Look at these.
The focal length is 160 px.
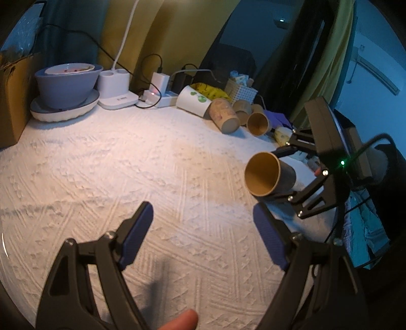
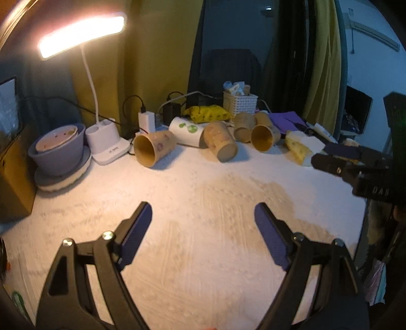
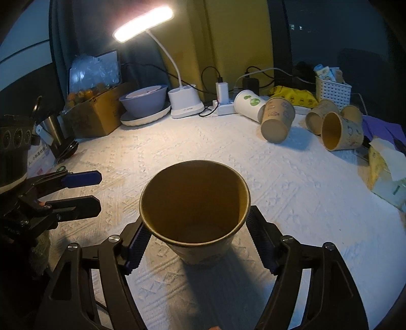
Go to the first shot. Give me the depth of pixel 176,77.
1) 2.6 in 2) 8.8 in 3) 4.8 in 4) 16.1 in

4

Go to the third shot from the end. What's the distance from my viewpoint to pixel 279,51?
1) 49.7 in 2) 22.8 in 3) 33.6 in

3

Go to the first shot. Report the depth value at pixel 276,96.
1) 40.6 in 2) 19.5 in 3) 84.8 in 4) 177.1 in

1

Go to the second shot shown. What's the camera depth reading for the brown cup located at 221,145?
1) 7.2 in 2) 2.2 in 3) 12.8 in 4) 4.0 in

3

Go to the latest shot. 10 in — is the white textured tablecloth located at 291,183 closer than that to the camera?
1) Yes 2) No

1

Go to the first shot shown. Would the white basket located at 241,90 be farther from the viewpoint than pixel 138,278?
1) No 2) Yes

2

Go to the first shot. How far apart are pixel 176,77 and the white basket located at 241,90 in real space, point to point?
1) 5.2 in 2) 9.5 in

2

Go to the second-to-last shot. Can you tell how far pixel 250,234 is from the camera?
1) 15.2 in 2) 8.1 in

2

